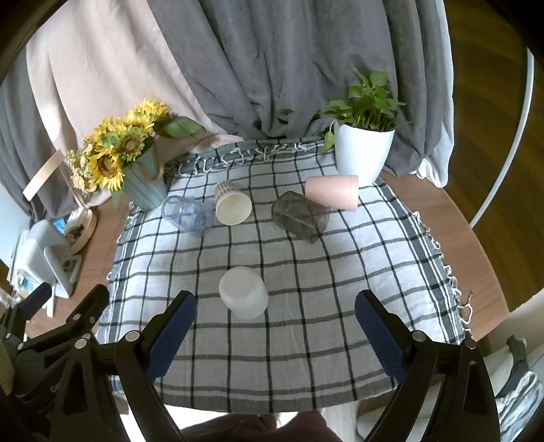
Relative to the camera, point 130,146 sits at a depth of 0.315 metres.
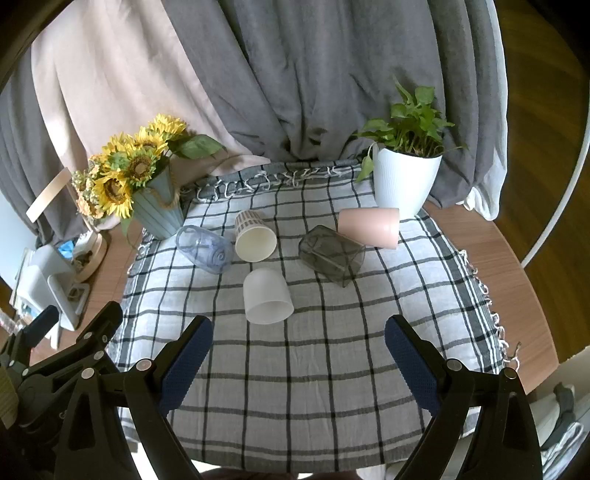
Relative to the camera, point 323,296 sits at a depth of 0.354 metres.
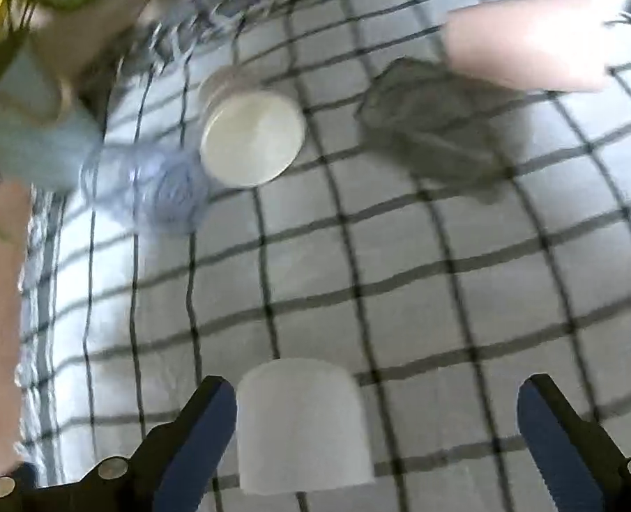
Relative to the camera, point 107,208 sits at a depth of 0.371 metres.
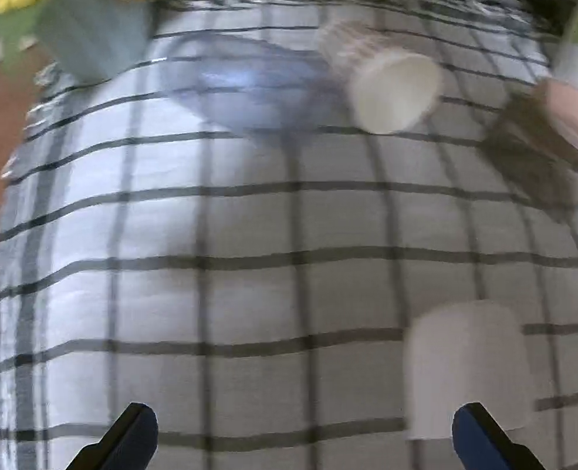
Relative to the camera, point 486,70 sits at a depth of 0.322 metres.
